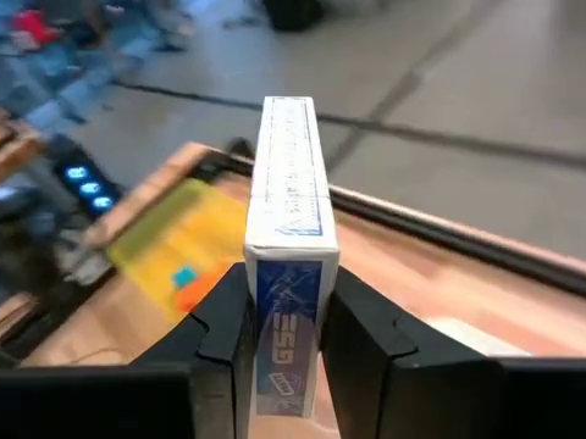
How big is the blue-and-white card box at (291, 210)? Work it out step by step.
Actual span ~ 9.8 cm
Opposite edges: (291, 96), (291, 415)
Apparent span = 415 - 96 = 319 px
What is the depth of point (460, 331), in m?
0.406
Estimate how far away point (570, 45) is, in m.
2.007
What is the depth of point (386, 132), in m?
2.136
